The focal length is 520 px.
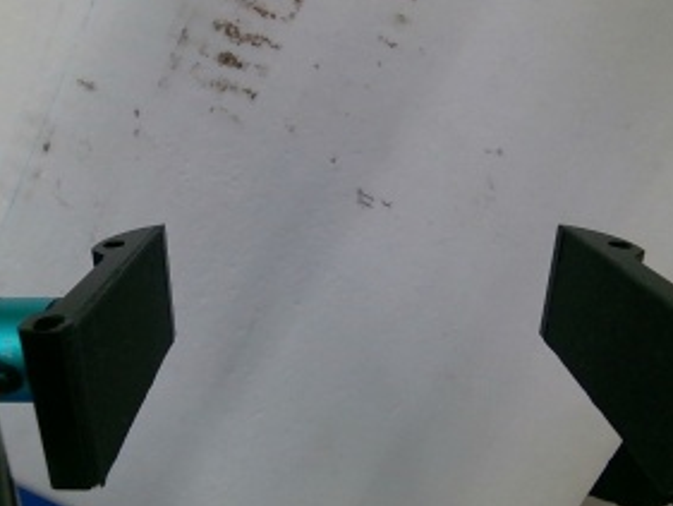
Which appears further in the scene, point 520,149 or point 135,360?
point 520,149

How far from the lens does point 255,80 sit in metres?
0.214

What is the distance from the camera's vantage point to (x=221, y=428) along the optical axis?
0.238m

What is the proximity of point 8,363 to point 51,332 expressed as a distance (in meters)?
0.014

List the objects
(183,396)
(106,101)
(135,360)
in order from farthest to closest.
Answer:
(183,396)
(106,101)
(135,360)

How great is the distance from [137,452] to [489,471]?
16.5 cm

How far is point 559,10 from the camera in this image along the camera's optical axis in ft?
0.706

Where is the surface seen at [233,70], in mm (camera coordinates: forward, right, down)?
(213, -43, -75)

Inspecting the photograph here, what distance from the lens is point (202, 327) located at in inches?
9.04

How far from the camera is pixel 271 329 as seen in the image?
0.759 ft

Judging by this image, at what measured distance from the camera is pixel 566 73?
21.9 cm

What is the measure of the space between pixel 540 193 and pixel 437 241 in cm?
4.9

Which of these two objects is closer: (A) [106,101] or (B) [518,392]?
(A) [106,101]

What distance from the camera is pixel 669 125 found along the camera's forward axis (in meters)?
0.225

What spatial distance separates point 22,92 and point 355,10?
142 millimetres

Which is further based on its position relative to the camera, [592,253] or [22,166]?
[22,166]

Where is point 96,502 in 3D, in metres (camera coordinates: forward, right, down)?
(0.241, -0.114, 0.118)

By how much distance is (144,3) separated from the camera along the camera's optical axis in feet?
0.678

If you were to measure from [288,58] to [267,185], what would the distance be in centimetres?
5.3

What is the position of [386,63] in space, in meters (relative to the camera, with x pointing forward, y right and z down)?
(0.215, 0.021, -0.078)

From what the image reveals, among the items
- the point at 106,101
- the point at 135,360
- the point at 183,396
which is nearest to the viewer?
the point at 135,360

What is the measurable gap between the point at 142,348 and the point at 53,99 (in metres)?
0.167

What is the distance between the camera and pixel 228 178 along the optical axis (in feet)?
0.721
